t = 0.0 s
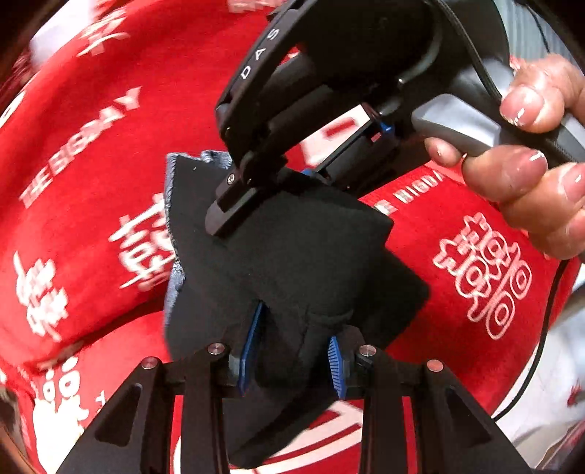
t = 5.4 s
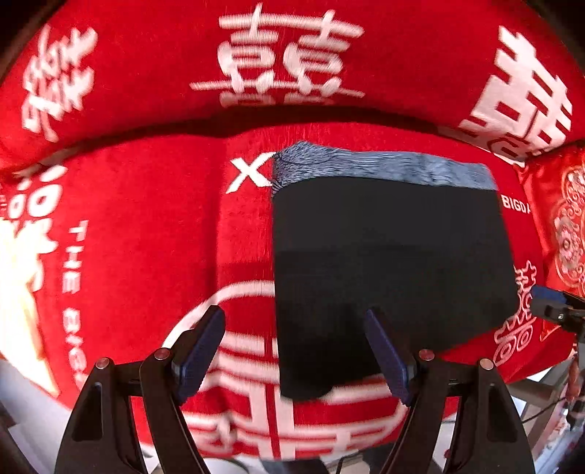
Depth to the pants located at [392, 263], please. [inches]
6.6 in
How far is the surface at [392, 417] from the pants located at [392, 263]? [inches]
8.4 in
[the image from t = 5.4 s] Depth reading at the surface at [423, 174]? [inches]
7.5 in
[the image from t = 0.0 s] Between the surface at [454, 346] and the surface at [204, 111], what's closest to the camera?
The surface at [454, 346]
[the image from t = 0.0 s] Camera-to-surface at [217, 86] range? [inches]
10.7 in
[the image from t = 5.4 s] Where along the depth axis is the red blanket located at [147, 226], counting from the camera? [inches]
9.4 in
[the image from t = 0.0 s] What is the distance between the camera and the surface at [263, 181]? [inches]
4.3 in
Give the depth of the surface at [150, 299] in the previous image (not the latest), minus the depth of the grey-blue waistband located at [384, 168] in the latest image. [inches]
7.8 in
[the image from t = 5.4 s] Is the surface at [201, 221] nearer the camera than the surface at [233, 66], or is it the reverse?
The surface at [233, 66]
